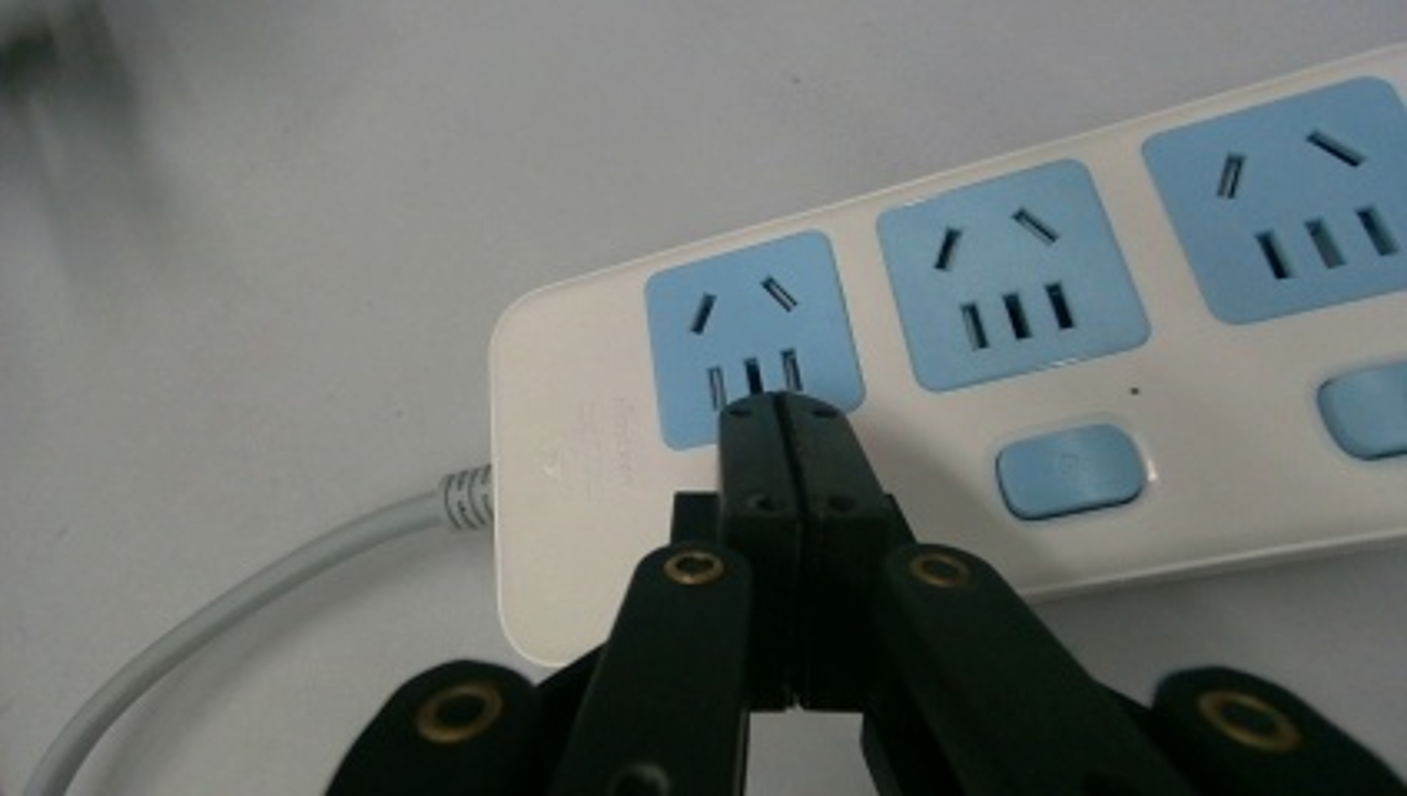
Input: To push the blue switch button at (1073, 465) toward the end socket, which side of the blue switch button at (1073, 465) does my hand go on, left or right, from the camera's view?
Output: right
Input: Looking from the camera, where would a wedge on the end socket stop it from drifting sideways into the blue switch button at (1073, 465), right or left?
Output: right
